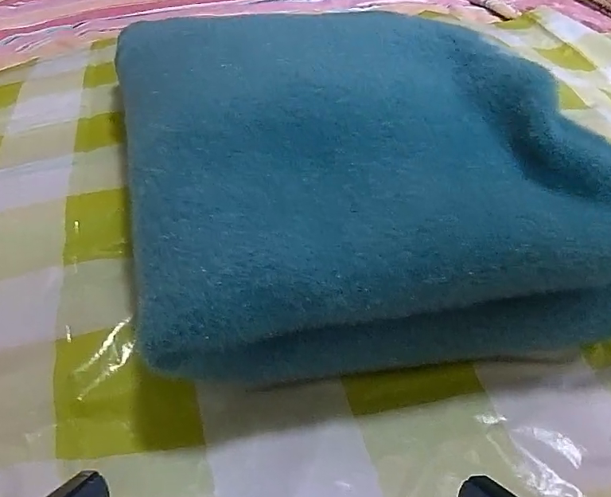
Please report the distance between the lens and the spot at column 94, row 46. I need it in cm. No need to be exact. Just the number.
53

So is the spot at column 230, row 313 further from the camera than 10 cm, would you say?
Yes.

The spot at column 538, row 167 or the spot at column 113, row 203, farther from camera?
spot at column 113, row 203

